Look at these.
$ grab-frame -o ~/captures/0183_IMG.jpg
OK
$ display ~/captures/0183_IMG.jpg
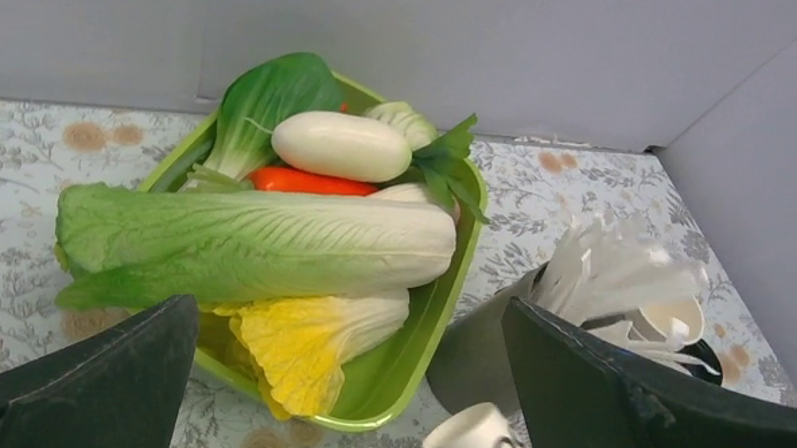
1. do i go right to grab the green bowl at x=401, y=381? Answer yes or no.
Yes
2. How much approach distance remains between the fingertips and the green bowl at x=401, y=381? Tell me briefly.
Roughly 111 millimeters ahead of the tips.
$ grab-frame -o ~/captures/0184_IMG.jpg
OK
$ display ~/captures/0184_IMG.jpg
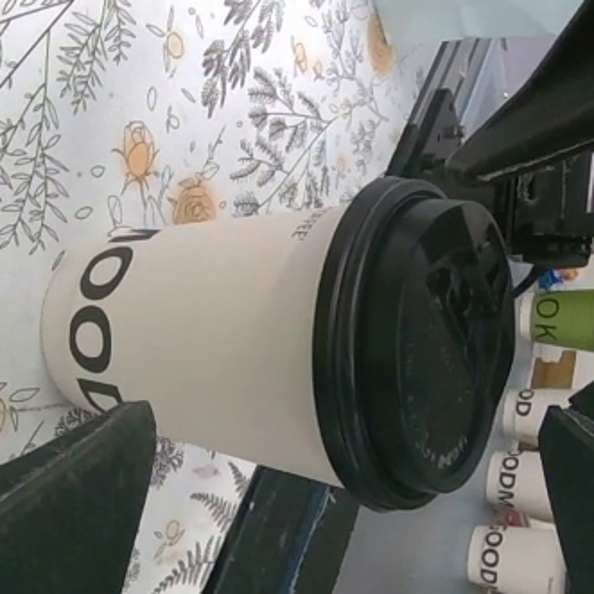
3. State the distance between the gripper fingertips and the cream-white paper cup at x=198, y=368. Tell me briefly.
Close to 51 millimeters.
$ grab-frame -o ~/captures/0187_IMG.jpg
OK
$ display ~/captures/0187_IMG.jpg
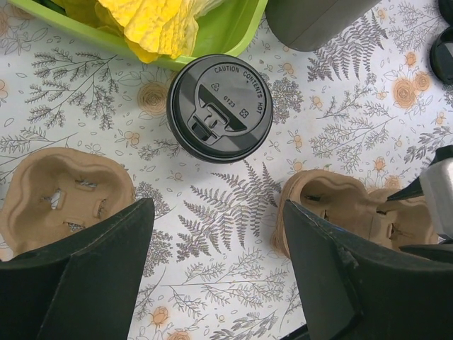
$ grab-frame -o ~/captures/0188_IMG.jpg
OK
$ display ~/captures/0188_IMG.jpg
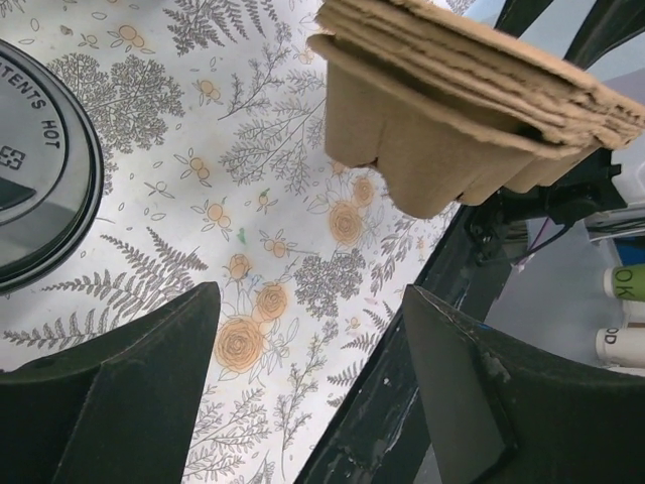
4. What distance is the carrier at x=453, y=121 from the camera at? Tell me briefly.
Roughly 114 millimeters.
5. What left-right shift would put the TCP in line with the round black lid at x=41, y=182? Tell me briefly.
It's 88 millimeters left.
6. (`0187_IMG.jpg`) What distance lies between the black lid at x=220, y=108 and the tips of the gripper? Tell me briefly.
99 millimeters, roughly.
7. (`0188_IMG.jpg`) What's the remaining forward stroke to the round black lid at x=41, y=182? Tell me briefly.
About 15 millimeters.
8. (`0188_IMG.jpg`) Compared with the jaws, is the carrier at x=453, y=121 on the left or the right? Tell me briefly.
That's right.
